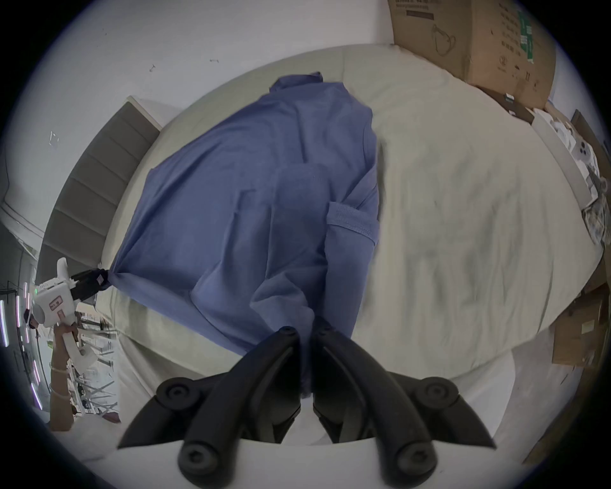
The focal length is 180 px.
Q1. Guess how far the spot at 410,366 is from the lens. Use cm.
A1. 12.2 cm

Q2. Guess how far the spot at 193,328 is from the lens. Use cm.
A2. 20.2 cm

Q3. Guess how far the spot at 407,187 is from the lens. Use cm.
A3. 17.9 cm

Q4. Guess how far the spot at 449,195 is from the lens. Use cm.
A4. 16.2 cm

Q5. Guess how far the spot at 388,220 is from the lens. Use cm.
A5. 17.3 cm

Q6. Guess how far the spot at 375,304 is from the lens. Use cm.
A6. 15.1 cm

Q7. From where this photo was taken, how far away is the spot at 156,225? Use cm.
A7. 30.3 cm

